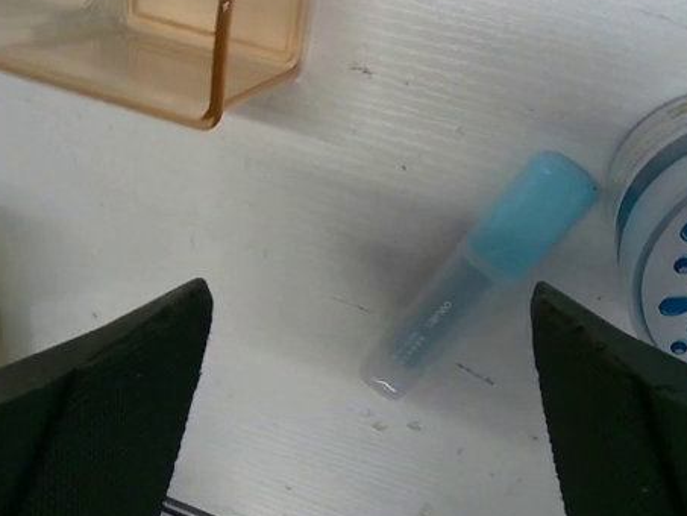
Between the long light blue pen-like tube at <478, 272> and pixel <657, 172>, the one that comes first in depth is pixel <657, 172>.
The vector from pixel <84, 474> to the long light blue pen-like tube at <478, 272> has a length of 0.14 m.
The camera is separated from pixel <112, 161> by 0.25 m.
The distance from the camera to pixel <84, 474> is 0.09 m.
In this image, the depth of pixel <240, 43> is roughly 0.21 m.
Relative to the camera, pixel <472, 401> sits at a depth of 0.24 m.
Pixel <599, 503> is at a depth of 0.10 m.
